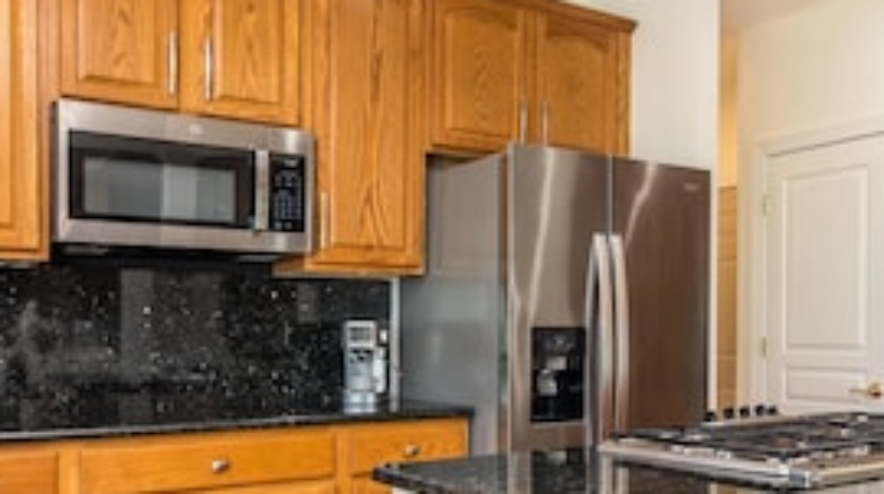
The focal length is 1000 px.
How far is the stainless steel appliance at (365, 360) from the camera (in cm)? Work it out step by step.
Endpoints: (365, 318), (367, 413)
Physical size: about 34.1 cm
Size in pixels = sqrt((367 - 365)^2 + (413 - 318)^2) = 95 px
Depth = focal length * physical size / size in pixels = 1000 * 34.1 / 95 = 358.9 cm
